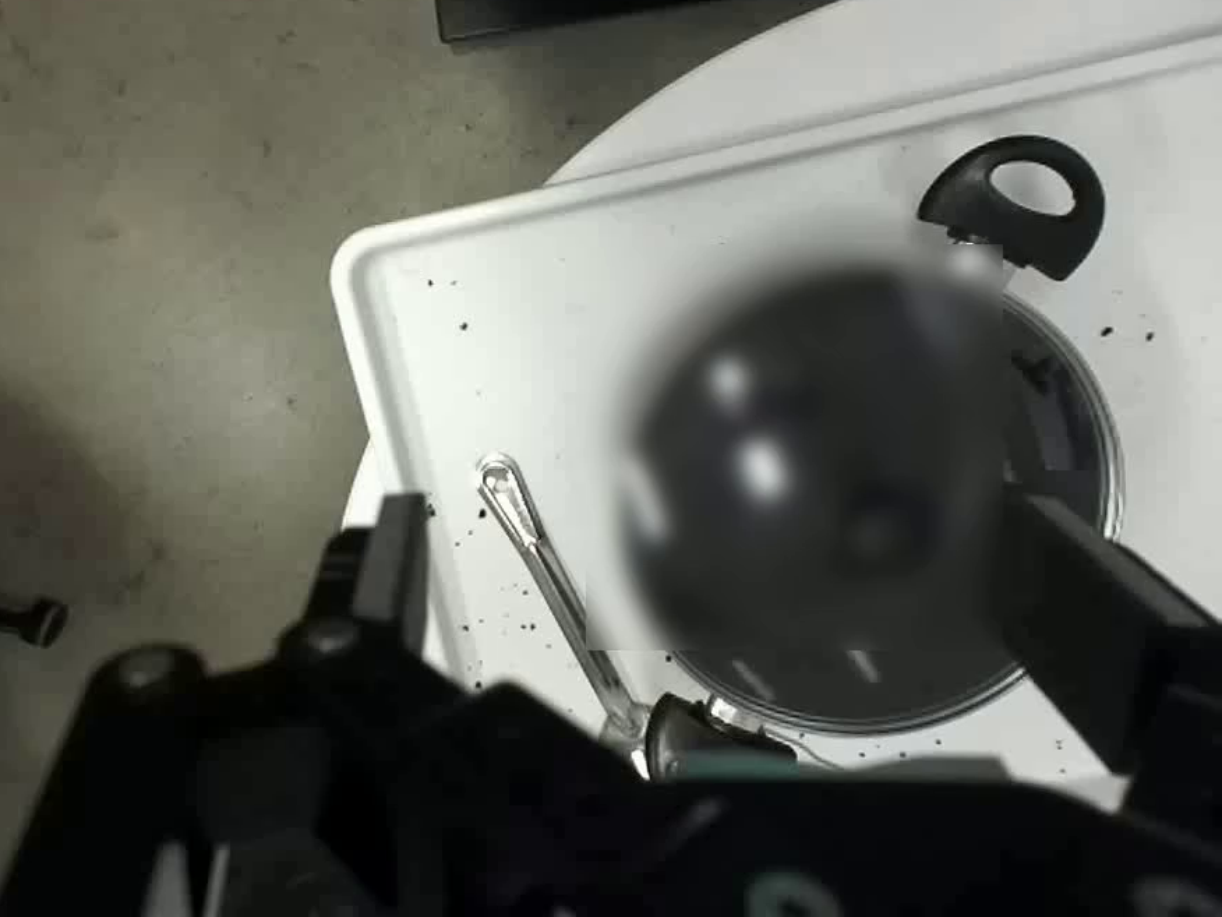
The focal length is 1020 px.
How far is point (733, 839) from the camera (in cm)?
7.9
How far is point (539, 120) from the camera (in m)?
1.40
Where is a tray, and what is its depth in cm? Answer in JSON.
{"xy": [536, 346], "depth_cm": 64.2}
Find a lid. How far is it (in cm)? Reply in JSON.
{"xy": [846, 688], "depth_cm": 56.9}
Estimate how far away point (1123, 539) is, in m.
0.63
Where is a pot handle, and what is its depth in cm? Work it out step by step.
Location: (1074, 226)
Endpoints: (948, 164), (1100, 231)
Size in the image = sqrt((1100 - 948)^2 + (231 - 164)^2) = 166 px
True size: about 7.8 cm
Distance = focal length * true size / size in the image = 1020 * 7.8 / 166 = 47.9 cm
